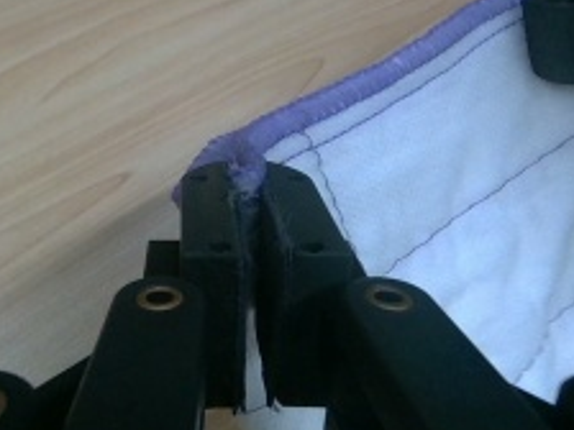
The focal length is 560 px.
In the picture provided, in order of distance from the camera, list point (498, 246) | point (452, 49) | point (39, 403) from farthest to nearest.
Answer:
point (498, 246), point (452, 49), point (39, 403)

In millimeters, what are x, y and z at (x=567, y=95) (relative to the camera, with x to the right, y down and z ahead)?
(78, -34, 172)

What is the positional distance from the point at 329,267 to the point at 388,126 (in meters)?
0.054

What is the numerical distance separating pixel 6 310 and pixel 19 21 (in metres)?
0.128

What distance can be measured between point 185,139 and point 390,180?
0.327 ft

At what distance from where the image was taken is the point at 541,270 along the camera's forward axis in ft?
0.576

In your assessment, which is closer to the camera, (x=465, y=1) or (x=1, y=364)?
(x=1, y=364)

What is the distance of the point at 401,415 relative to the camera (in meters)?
0.059

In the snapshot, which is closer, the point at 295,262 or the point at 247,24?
the point at 295,262

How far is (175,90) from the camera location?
0.215 metres

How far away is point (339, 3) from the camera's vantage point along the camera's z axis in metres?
0.259

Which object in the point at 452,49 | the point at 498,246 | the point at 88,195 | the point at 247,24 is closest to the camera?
the point at 452,49

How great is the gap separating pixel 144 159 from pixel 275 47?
0.264ft

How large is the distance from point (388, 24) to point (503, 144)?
11.6 centimetres

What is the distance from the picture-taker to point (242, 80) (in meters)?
0.224

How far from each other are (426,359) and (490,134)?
11.1cm

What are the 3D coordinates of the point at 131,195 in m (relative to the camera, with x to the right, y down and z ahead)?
(-0.054, -0.007, 0.188)

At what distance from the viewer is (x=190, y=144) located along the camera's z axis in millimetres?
203

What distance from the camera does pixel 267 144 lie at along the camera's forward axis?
0.328 ft

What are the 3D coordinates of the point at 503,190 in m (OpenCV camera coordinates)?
(0.058, -0.007, 0.164)

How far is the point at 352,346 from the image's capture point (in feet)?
0.227

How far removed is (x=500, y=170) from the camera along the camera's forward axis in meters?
0.164

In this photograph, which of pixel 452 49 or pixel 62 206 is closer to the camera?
pixel 452 49
